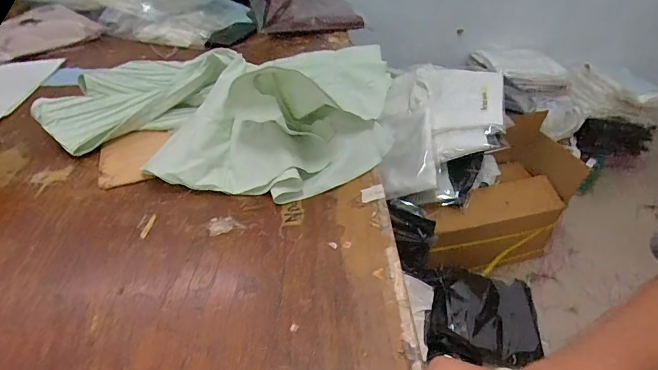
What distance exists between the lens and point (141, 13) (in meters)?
0.957

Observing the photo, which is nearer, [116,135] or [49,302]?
[49,302]

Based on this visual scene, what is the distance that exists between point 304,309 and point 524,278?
1.100 metres

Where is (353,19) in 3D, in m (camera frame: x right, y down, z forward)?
(0.059, -0.393, 0.917)

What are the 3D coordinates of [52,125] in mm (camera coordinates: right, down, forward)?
(-395, -85, 553)

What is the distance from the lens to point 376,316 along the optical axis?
1.102 feet

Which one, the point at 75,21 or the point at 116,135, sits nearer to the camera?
the point at 116,135

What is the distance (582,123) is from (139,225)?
1606 millimetres

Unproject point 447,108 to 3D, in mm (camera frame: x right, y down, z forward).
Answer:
(343, -221, 1123)

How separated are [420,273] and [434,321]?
5.51 inches

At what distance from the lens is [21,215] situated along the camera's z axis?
1.473 ft

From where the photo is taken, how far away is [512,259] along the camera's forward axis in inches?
48.55

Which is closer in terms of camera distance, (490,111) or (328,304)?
(328,304)

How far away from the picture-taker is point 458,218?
1.116 m

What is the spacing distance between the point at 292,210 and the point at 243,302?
0.127 meters

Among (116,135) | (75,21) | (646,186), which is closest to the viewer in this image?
(116,135)

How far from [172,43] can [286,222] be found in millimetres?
633

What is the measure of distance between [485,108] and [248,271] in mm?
940

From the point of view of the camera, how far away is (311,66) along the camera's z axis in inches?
26.88

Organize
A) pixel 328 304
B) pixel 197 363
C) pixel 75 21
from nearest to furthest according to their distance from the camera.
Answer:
1. pixel 197 363
2. pixel 328 304
3. pixel 75 21

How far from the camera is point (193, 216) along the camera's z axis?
44.6 centimetres

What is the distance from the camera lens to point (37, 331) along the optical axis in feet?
1.108

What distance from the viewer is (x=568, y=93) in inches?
57.28
